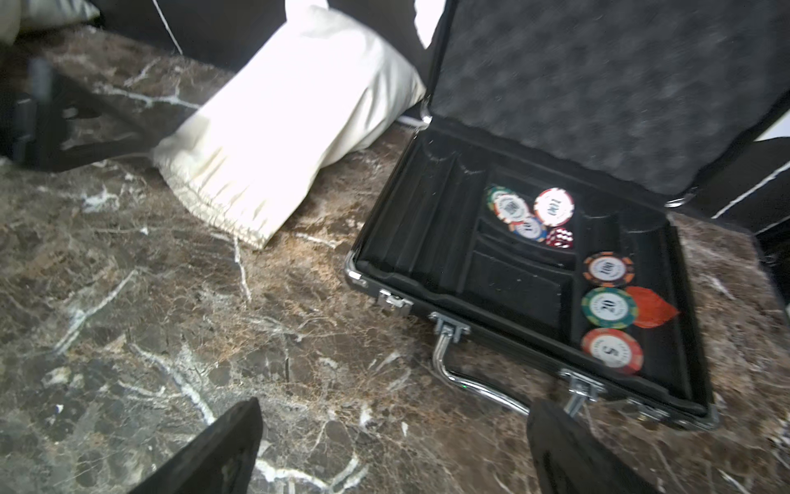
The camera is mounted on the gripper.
Give a pixel on any bag, and its distance along the optical axis in centimetres. (Use "NOT_FOUND" if it's out of view.)

<291, 127>, 27.6 cm

the open black case at <598, 86> less than 20 cm from the end effector fingertips
Reply YES or NO. (Use "NOT_FOUND" if it's out of view.)

NO

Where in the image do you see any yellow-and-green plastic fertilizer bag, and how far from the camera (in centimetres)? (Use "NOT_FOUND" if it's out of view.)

NOT_FOUND

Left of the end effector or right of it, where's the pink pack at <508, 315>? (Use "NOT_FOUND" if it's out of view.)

NOT_FOUND

